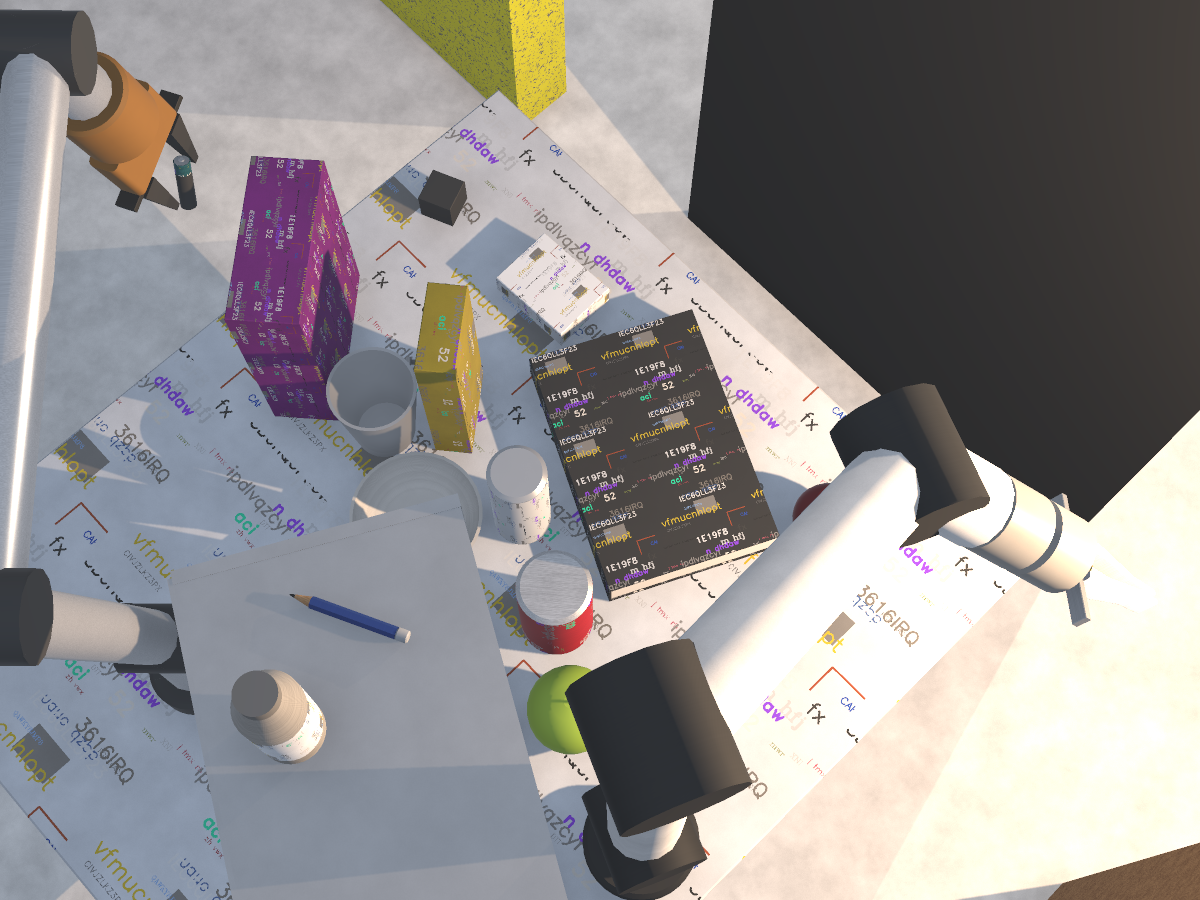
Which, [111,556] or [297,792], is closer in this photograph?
[297,792]

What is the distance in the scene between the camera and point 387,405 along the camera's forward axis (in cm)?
153.3

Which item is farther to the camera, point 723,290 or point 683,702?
point 723,290

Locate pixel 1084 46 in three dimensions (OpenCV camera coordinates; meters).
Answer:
(0.443, -0.369, 1.459)

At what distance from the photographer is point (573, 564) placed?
135.8 cm

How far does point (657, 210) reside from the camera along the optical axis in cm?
244.6

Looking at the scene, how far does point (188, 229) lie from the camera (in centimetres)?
243.2

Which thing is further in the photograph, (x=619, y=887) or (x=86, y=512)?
(x=86, y=512)

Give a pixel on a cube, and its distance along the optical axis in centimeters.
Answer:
(442, 197), 157.5 centimeters

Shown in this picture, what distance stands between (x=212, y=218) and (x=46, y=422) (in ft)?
1.30

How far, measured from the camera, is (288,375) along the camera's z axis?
143.0cm

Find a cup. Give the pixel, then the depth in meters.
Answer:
(375,399), 1.525 meters

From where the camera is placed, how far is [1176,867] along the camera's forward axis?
5.348 ft

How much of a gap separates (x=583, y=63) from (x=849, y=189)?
2.311 ft

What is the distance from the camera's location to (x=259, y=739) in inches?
41.31

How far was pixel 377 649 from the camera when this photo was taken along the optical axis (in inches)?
46.01

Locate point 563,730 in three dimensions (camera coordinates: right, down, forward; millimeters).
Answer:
(-31, 240, 1368)

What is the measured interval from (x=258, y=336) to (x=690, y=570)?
443 millimetres

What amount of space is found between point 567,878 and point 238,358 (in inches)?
23.11
